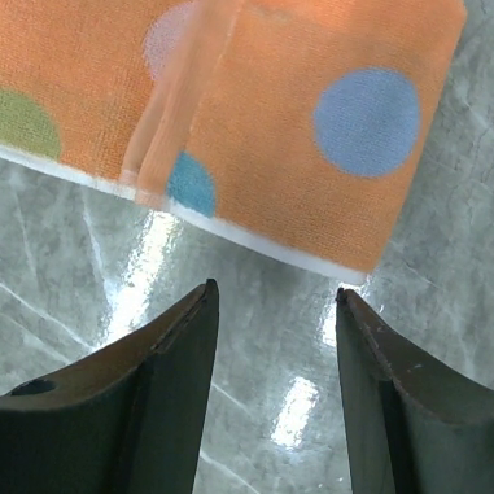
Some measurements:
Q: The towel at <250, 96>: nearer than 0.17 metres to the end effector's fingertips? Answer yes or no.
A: Yes.
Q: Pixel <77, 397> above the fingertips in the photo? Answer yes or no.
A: No.
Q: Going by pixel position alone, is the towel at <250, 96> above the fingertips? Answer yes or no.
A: Yes.
